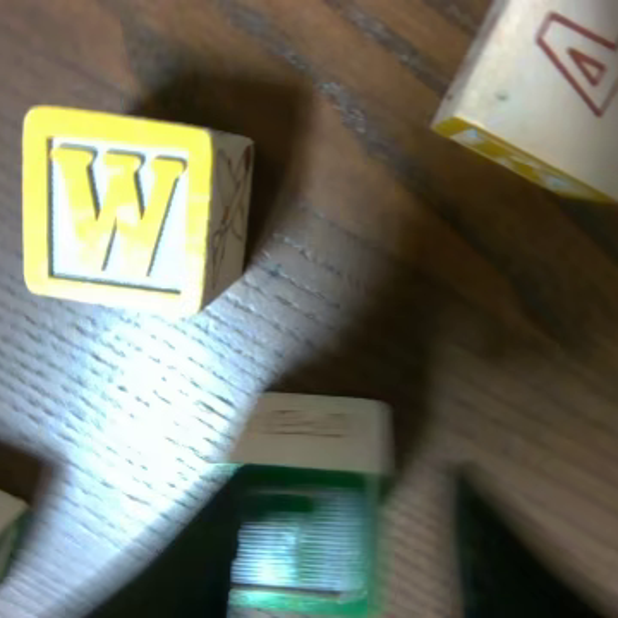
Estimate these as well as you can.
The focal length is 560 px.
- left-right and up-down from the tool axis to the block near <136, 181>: 1.2 in to the left, 2.1 in up
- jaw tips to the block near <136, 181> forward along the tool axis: 0.5 in
